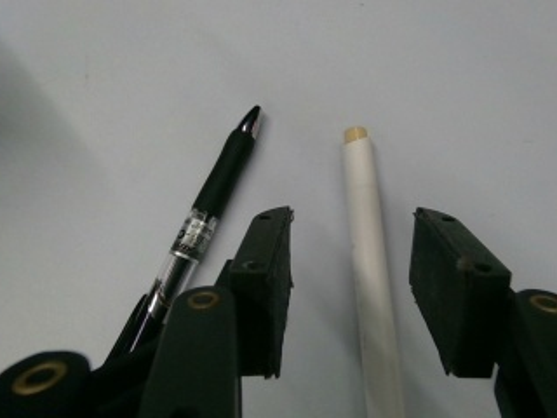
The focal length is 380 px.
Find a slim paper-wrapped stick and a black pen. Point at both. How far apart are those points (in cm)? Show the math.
Slim paper-wrapped stick: pixel (380, 357), depth: about 12.9 cm
Black pen: pixel (173, 283), depth: about 13.9 cm
Difference in the image plane: about 7.8 cm
Depth difference = 13.9 - 12.9 = 1.0 cm
Total distance = sqrt(difference in the image plane^2 + depth difference^2) = sqrt(7.8^2 + 1.0^2) = 7.9 cm
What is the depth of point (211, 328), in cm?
6.2
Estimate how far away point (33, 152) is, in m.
0.168
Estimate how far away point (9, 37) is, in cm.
19.1
